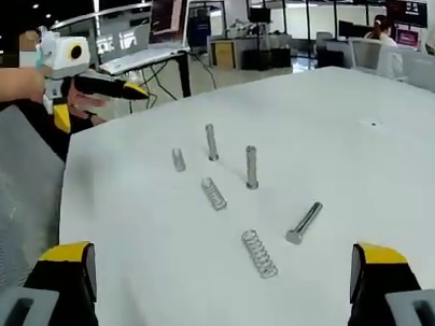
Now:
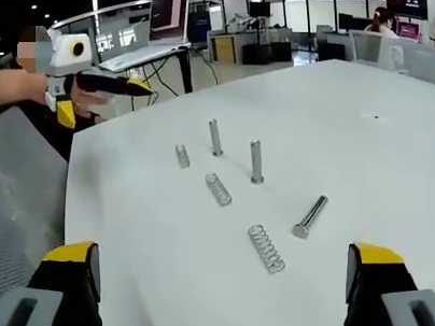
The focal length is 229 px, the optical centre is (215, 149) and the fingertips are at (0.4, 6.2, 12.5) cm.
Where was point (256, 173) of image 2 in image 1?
[252, 179]
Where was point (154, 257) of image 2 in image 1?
[149, 259]
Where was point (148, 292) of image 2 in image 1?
[142, 292]
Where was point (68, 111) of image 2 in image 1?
[63, 115]
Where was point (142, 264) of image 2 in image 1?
[137, 265]
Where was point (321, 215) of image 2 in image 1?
[315, 222]
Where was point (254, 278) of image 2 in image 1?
[248, 282]
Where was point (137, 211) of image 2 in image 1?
[132, 213]
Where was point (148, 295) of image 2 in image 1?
[142, 296]
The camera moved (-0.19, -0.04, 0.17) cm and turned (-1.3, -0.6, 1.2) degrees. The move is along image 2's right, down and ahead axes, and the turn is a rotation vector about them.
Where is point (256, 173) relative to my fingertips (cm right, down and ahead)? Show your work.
In image 1: (252, 179)
Lens distortion: small
With the camera's turn undone = (252, 179) rotated by (1.3, 0.6, -1.2) degrees = (255, 173)
Disparity in x = 255 − 256 = -1 px, too small to triangulate
Depth by eye ≈ 28.1 cm
Right of the camera ≈ 5.2 cm
Down from the camera ≈ 3.0 cm
Offset = (right, down, depth) − fingertips = (5.2, 3.0, 28.1) − (0.4, 6.2, 12.5) = (4.8, -3.2, 15.6) cm
Is that point where the fingertips would close? no
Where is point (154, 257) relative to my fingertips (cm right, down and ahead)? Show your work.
In image 1: (149, 259)
Lens distortion: too large to triangulate
Depth by eye ≈ 20.5 cm
Right of the camera ≈ -6.1 cm
Down from the camera ≈ 10.8 cm
Offset = (right, down, depth) − fingertips = (-6.1, 10.8, 20.5) − (0.4, 6.2, 12.5) = (-6.5, 4.6, 8.0) cm
Is that point where the fingertips would close? no
